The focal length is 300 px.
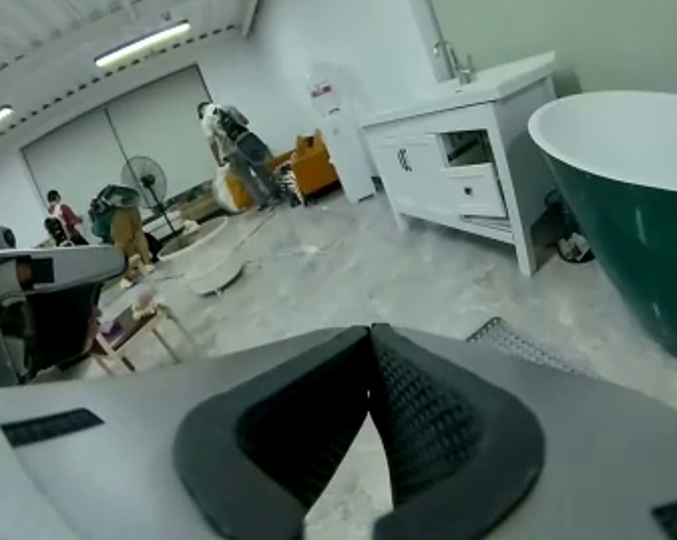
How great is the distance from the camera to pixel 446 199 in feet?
4.38

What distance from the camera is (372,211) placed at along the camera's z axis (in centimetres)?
246.5

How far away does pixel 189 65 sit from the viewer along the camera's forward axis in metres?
3.95

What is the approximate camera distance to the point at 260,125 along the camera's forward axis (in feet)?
15.20

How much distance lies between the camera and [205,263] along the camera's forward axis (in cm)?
231.6

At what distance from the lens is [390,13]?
55.08 inches

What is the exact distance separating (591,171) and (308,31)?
9.672 ft

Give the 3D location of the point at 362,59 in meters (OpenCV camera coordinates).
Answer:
(0.158, -1.584, 1.928)

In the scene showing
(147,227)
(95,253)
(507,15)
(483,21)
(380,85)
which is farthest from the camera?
(147,227)

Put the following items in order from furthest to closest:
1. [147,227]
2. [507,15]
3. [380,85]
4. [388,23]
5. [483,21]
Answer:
1. [147,227]
2. [380,85]
3. [388,23]
4. [483,21]
5. [507,15]

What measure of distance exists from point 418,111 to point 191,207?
4.30 meters

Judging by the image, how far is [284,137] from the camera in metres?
4.76

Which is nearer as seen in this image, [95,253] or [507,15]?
[95,253]

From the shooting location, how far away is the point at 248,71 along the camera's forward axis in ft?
13.88

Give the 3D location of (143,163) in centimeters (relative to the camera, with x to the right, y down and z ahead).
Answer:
(-291.4, -139.6, 394.8)

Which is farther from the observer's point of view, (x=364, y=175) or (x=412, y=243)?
(x=364, y=175)

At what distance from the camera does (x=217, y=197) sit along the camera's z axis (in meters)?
4.38

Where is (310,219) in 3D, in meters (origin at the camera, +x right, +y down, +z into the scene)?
(-0.274, -0.472, 2.911)

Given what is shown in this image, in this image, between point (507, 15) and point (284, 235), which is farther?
point (284, 235)

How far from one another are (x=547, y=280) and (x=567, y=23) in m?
1.10

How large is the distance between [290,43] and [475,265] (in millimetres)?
3178

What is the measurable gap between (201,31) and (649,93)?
5320mm

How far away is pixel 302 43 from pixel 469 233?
263.0 centimetres
